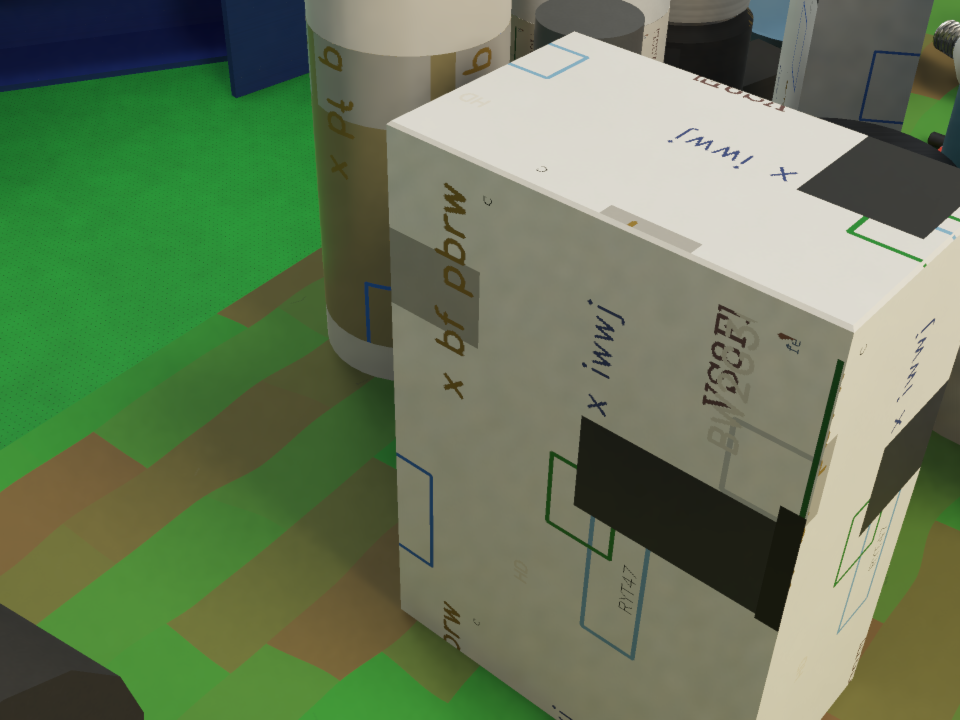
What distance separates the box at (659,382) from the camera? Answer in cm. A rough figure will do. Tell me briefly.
Along the camera's viewing axis, the box at (659,382) is 25 centimeters out.
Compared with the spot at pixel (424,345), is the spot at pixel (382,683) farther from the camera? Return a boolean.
true
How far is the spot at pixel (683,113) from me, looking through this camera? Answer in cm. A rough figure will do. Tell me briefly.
The estimated depth of the spot at pixel (683,113) from the camera is 28 centimeters.
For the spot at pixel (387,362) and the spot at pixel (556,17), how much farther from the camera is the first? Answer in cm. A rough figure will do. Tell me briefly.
Depth-wise, the spot at pixel (387,362) exceeds the spot at pixel (556,17) by 11 centimeters.
